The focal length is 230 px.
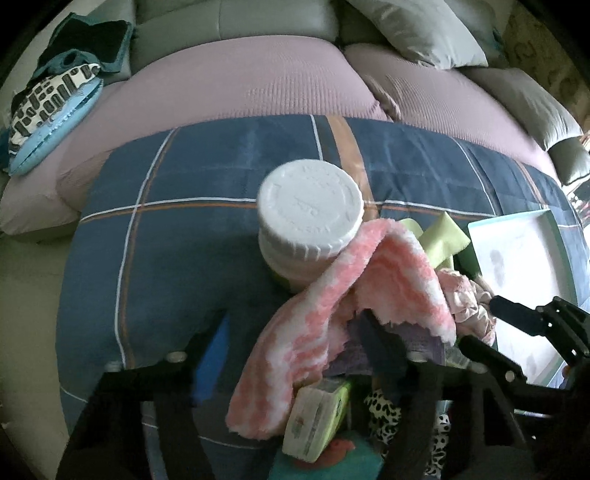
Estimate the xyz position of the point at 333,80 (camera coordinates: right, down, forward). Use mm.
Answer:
(73, -321, 324)

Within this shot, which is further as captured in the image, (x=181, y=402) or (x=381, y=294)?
(x=381, y=294)

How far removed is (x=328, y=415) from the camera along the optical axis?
0.095m

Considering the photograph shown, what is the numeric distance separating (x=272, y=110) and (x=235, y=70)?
0.596 ft

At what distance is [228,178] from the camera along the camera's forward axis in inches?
8.36

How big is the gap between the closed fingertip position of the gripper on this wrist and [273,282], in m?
0.050

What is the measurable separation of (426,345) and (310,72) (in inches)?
18.03

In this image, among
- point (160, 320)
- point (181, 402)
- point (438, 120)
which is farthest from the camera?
point (438, 120)

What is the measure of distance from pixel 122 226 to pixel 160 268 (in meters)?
0.076

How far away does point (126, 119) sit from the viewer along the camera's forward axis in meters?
0.296

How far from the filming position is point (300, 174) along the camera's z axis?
0.104 m

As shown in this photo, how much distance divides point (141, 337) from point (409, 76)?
0.648 m

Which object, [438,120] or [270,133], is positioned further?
[438,120]

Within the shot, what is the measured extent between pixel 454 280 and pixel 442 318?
0.081 feet

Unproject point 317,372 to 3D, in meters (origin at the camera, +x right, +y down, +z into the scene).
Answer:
(0.013, 0.068, 0.117)

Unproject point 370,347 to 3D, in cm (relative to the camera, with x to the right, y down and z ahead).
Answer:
(3.5, 4.3, 9.4)

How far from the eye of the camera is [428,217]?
200 mm

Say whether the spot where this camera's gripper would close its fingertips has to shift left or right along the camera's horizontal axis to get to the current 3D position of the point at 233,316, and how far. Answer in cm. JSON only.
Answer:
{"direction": "left", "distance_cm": 4.7}

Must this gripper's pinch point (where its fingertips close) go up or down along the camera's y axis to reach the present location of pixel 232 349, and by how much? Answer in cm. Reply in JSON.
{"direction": "down", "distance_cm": 3.7}

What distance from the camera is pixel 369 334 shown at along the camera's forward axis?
98mm

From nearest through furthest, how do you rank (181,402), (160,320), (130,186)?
(181,402) → (160,320) → (130,186)

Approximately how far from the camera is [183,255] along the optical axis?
18.0 centimetres

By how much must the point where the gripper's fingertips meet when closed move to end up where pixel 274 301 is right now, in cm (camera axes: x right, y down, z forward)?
(-1.4, 0.1, 4.0)

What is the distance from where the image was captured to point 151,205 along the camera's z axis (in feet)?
0.646

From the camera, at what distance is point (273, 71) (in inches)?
12.74

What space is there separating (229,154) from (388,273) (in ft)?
0.674

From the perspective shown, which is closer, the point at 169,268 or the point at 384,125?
the point at 169,268
